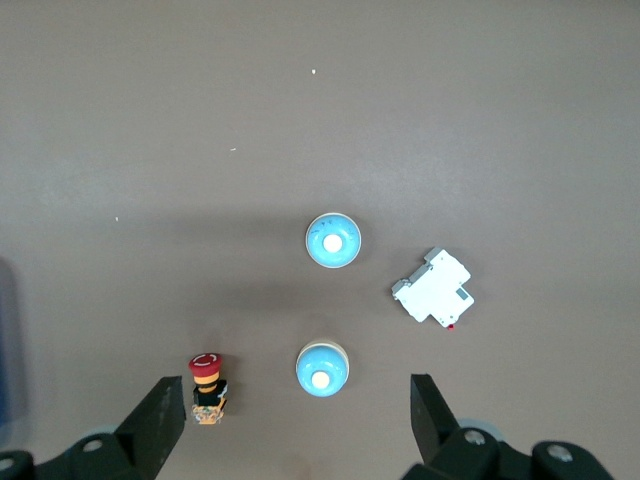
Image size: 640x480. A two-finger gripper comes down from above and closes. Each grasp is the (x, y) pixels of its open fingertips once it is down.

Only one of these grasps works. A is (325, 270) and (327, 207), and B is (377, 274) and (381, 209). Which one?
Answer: A

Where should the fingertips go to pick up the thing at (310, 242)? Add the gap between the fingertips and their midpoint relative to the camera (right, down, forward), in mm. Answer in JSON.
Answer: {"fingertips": [[300, 228], [367, 250]], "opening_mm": 81, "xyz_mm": [13, -2, 446]}

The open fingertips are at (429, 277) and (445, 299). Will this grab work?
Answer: No

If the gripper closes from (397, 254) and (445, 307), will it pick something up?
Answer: No

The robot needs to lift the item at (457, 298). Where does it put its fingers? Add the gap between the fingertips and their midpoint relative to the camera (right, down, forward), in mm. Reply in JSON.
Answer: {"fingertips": [[407, 317], [463, 262]], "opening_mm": 90, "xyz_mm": [131, 56, 446]}

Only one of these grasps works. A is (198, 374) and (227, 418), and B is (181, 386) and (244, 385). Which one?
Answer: B

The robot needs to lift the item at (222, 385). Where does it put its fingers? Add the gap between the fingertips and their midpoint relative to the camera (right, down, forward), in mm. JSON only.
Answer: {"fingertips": [[190, 386], [235, 385]], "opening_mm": 57, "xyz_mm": [-135, 178, 475]}

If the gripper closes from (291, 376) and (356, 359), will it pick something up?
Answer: Yes

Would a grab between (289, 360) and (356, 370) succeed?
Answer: Yes

